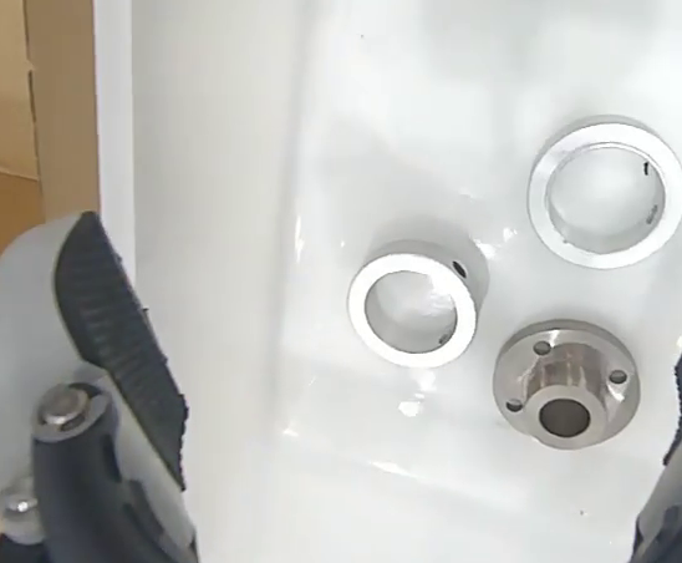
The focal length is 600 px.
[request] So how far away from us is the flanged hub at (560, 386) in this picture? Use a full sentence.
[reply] The depth of the flanged hub at (560, 386) is 206 mm.
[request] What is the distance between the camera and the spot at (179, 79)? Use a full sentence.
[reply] The spot at (179, 79) sits 227 mm from the camera.
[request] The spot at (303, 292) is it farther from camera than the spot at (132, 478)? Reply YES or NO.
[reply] YES.
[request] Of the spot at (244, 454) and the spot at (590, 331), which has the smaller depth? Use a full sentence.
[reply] The spot at (244, 454) and the spot at (590, 331) differ in depth, and the closer of them is the spot at (590, 331).
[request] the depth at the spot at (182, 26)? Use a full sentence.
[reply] From the viewpoint of this photo, the spot at (182, 26) is 217 mm away.
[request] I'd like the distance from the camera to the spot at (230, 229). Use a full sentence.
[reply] The spot at (230, 229) sits 251 mm from the camera.
